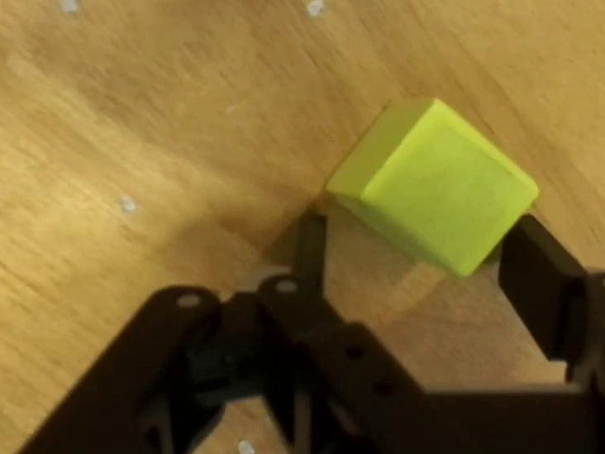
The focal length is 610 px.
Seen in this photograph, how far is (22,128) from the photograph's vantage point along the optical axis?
15.1 cm

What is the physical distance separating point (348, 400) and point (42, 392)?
11.4cm

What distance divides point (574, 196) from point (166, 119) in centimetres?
11.5

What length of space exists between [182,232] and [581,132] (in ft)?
0.372

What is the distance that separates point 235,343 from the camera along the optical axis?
4.55 inches

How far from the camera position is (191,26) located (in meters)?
0.150

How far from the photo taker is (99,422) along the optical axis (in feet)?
0.285

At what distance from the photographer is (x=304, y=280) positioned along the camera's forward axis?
127 millimetres

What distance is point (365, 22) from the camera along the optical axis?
0.505ft

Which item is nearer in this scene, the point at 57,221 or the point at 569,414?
the point at 569,414

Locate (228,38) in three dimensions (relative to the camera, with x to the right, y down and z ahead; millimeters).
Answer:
(-19, -47, 151)

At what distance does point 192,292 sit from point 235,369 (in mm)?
17

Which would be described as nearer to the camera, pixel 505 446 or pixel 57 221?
pixel 505 446

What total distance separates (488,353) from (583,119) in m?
0.072

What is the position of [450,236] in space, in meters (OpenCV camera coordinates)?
(0.035, 0.002, 0.143)

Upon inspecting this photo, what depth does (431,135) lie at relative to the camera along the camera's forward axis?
0.136 metres

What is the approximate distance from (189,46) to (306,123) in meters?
0.035

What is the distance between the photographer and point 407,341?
17.6 centimetres

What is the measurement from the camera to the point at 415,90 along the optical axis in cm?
15.9

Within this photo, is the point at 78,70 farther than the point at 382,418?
Yes

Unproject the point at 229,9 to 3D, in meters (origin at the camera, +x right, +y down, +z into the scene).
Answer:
(-0.018, -0.054, 0.150)
